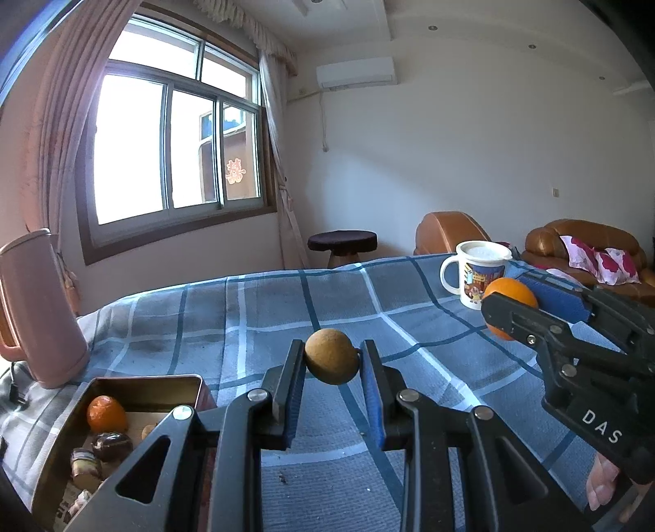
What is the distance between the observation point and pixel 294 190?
2.590 metres

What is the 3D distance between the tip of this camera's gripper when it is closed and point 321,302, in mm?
260

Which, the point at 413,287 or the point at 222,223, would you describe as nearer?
the point at 413,287

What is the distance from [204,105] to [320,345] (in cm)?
205.2

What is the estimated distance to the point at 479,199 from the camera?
2075 mm

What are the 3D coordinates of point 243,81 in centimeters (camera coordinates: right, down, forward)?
(-85.4, -199.6, 180.3)

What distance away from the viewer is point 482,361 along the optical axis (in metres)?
0.244

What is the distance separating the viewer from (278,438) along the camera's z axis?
6.6cm

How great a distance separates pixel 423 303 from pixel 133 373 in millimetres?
456

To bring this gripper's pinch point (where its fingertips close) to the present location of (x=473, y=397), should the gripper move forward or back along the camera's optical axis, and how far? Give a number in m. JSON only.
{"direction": "forward", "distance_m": 0.060}

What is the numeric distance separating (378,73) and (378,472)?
273.4 cm

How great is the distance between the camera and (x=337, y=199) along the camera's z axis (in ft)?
8.202

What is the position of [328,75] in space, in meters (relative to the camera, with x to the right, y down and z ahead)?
(-0.016, -2.078, 1.906)

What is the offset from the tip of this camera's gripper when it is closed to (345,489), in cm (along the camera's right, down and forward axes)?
(1.1, 11.0, 0.1)

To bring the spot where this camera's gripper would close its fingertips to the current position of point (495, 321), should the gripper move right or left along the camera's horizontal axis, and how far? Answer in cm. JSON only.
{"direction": "right", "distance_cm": 8.9}

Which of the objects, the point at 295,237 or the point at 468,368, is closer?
the point at 468,368

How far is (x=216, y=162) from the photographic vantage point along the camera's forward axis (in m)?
1.596

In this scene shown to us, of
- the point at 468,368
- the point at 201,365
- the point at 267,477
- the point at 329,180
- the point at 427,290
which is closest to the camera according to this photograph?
the point at 267,477

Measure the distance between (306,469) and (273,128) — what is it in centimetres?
247.9

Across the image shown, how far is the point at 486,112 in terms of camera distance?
171.7 cm

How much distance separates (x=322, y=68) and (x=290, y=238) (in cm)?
187.8

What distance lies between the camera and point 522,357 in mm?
233

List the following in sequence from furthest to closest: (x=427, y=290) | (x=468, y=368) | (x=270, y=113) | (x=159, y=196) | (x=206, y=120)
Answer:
(x=270, y=113), (x=206, y=120), (x=159, y=196), (x=427, y=290), (x=468, y=368)

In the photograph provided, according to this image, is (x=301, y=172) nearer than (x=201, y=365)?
No

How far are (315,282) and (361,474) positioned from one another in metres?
0.307

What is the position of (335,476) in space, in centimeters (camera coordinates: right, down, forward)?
(0.4, 14.1, 14.2)

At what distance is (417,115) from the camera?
1.962 meters
